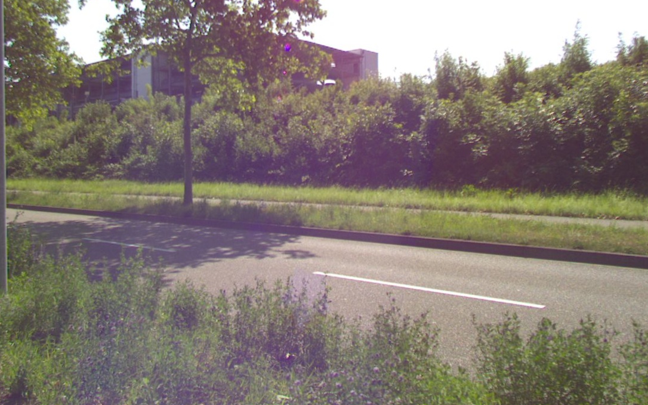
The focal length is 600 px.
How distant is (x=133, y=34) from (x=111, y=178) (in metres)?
19.8

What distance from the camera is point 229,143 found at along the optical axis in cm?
3252

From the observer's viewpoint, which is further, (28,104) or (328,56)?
(28,104)

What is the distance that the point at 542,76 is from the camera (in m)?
26.8

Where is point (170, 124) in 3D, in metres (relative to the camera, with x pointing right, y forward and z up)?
(-11.38, 42.73, 5.55)

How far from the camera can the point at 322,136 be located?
2889 cm

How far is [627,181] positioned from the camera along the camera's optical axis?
67.2 feet

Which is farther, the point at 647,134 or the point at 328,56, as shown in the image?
the point at 647,134

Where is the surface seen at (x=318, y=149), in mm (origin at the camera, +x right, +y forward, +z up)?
(-307, 28616, 2491)

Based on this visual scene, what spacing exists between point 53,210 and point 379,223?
38.2ft

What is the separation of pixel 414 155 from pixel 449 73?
6775 millimetres

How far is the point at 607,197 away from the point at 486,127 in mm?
6755

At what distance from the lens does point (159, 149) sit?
3470 cm

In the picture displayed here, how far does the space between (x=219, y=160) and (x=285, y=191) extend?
32.4ft

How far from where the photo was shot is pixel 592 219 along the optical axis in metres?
15.0

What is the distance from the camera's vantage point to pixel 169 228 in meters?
13.5

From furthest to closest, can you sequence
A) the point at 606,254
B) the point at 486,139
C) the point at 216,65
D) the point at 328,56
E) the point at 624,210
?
1. the point at 486,139
2. the point at 216,65
3. the point at 328,56
4. the point at 624,210
5. the point at 606,254

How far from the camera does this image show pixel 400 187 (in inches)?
996

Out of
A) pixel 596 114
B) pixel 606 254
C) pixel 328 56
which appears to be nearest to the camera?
pixel 606 254

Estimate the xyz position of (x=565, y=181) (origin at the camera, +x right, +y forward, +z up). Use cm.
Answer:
(818, 2136, 74)

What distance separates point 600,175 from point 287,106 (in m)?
18.2

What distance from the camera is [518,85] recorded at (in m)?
25.5

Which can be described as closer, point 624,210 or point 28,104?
point 624,210
